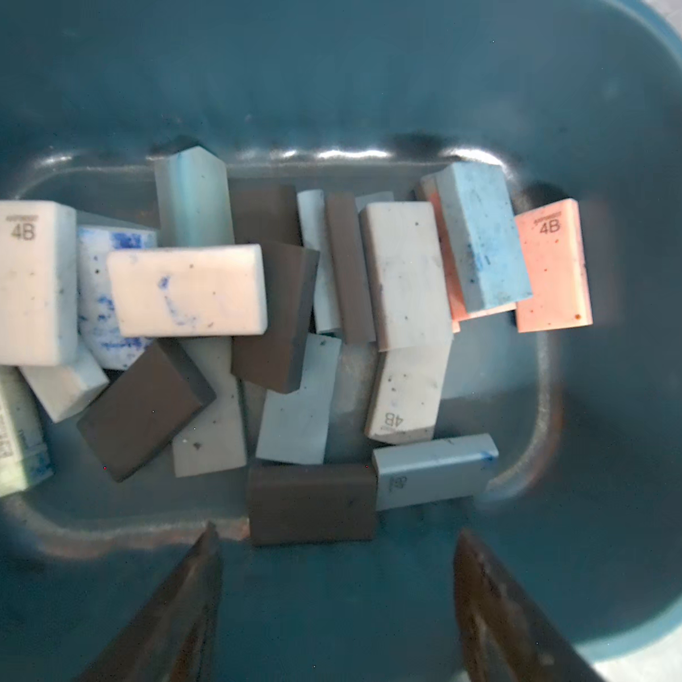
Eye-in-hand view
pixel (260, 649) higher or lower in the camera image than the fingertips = lower
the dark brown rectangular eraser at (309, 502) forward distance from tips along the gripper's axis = 0.031 meters
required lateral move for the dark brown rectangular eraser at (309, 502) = left
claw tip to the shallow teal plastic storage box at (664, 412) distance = 0.108 meters
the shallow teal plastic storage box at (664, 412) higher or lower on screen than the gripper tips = higher
